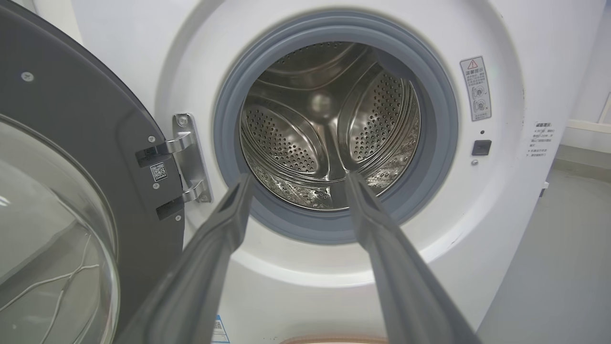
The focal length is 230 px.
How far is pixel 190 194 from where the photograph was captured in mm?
340

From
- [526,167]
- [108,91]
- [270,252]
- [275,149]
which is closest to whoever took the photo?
[108,91]

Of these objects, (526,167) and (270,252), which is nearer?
(526,167)

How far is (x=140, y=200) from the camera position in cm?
27.4

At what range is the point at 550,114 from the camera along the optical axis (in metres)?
0.29

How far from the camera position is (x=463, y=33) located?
270 millimetres

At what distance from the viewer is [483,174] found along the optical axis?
34.4 centimetres

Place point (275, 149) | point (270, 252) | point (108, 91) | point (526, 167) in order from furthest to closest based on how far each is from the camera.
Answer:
point (275, 149) > point (270, 252) > point (526, 167) > point (108, 91)

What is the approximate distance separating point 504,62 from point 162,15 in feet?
1.33

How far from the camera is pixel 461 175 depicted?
1.146 feet

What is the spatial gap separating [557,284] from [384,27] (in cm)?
87.1

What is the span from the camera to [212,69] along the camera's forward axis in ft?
0.99

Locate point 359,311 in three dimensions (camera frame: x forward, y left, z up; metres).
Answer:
(0.459, -0.110, -0.287)

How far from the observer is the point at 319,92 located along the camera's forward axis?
68.3 cm

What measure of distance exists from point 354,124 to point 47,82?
0.66 m

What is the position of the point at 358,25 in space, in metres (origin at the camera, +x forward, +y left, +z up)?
(0.272, -0.063, 0.164)

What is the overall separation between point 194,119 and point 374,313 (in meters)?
0.48

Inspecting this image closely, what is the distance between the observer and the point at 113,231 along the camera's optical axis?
9.98 inches

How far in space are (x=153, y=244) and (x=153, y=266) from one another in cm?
3.0

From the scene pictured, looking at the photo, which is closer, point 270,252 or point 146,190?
point 146,190

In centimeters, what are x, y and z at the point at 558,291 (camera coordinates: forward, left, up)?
(60.3, -70.2, -34.5)

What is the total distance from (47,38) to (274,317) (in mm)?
536
